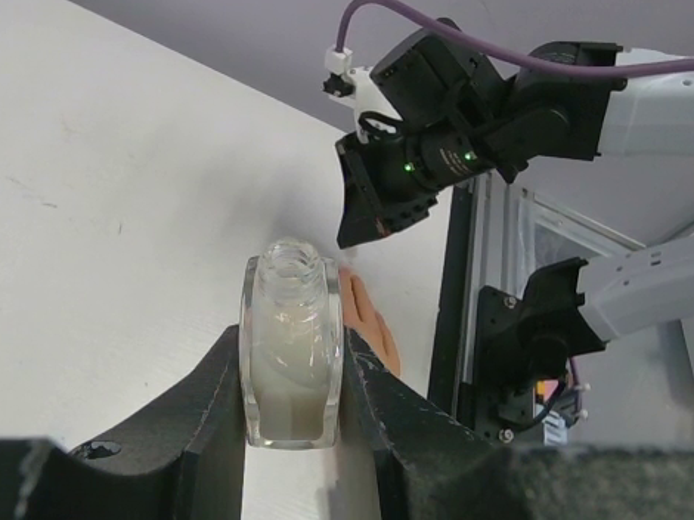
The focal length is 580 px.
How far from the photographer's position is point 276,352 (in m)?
0.115

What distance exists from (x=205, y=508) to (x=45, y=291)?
47.3 centimetres

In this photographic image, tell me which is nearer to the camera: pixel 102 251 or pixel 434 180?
pixel 434 180

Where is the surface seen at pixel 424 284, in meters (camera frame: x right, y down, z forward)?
(0.087, 0.028, 0.669)

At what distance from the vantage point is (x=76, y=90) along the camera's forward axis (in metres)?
0.614

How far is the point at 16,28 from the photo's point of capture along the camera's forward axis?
2.064 ft

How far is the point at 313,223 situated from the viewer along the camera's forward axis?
25.52 inches

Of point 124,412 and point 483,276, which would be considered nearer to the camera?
point 124,412

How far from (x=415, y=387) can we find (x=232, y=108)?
390 mm

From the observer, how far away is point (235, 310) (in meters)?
0.548

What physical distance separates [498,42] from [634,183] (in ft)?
0.931

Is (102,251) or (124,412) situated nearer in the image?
(124,412)

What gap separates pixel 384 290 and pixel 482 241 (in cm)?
17.8

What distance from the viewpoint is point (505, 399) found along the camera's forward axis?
606 mm

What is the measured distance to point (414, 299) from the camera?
2.137 feet

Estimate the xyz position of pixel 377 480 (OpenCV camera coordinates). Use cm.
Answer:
(0.4, 2.7, 7.0)

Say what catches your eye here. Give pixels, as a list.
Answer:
- clear whitish bottle (293,343)

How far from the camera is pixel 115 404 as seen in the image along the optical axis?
45.6 centimetres
